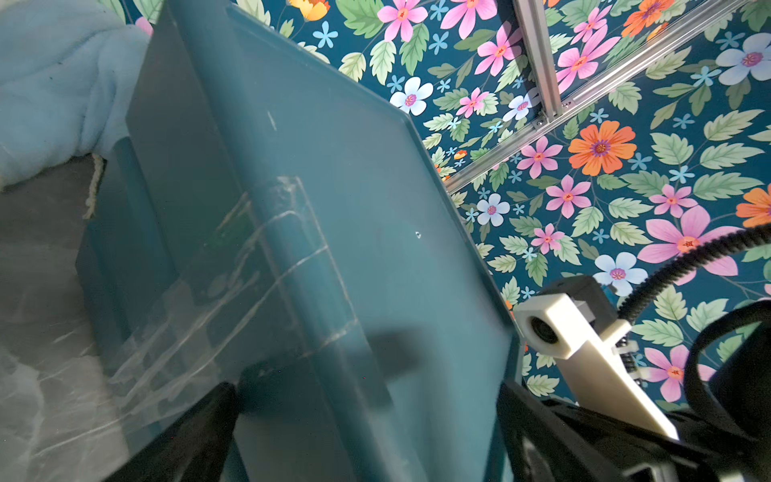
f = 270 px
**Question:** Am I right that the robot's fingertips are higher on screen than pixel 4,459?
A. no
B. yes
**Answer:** B

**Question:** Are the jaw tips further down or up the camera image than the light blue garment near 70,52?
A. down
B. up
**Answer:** A

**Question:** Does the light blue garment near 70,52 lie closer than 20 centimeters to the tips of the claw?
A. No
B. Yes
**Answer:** A

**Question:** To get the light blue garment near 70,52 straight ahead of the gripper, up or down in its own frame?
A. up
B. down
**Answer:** A

